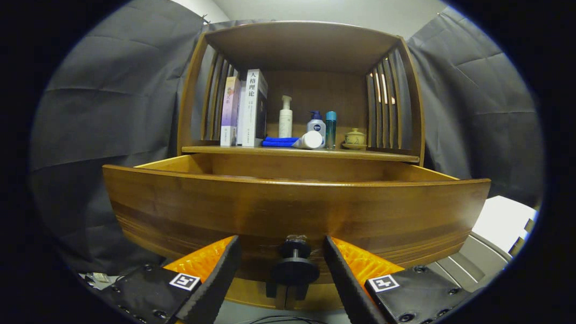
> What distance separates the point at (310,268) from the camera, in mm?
Somewhere near 104 millimeters.
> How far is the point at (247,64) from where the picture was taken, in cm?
About 58.4 centimeters.
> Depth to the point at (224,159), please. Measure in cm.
The point at (224,159) sits about 45.1 centimeters away.
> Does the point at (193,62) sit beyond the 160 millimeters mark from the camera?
yes
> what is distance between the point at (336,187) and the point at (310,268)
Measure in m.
Around 0.073 meters, point to point.
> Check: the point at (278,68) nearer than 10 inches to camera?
no
